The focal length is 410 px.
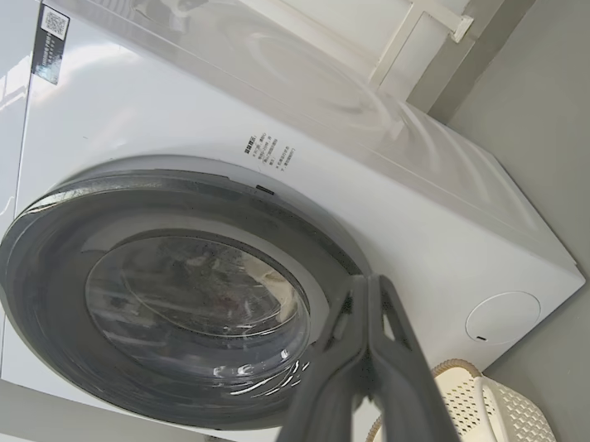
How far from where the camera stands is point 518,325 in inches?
20.09

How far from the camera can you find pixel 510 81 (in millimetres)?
879

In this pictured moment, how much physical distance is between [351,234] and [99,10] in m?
0.31

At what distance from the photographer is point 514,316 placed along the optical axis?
1.654ft

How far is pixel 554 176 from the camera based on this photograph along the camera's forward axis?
2.068 ft

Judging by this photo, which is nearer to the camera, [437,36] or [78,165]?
[78,165]

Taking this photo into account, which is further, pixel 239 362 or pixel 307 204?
pixel 239 362

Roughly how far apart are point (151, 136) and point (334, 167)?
0.576 feet

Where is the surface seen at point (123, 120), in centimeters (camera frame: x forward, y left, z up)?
(39.8, 15.6, 9.3)

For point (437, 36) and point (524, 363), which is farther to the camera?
point (437, 36)

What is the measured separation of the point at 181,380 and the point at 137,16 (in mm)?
479

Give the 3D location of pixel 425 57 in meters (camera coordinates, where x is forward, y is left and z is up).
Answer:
(1.122, -0.372, 0.470)

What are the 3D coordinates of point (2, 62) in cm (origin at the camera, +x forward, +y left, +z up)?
(37.5, 24.8, 13.6)

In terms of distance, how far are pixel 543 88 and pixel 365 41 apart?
0.52 metres

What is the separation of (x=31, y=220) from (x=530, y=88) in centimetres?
87.7

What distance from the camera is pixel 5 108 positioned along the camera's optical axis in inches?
15.71

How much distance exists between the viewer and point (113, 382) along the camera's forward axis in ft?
1.95

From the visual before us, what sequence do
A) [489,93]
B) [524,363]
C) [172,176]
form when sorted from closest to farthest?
[172,176] < [524,363] < [489,93]

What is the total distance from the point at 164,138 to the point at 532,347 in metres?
0.55

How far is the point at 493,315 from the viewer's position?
19.88 inches

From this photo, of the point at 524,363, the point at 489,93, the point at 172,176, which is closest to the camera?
the point at 172,176

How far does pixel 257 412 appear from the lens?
1.990ft

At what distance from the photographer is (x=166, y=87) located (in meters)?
0.38
